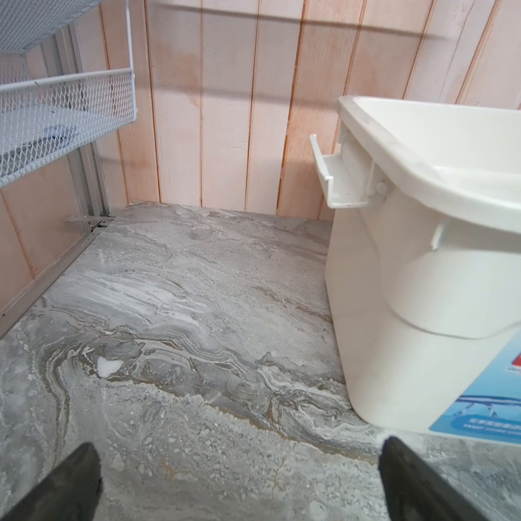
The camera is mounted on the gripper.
(1) Forward gap along the tool axis between gripper tips and the white bin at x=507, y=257? A rough figure will do.
Solution: 0.05 metres
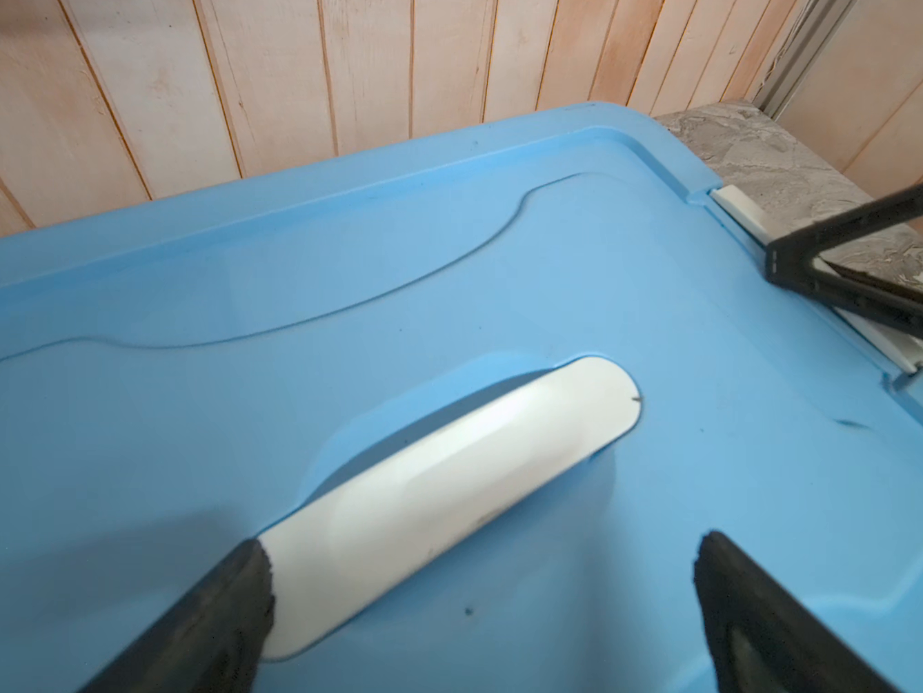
(2) Forward gap along the tool axis between gripper tips and the blue lid? A rough figure will do.
Solution: 0.04 metres
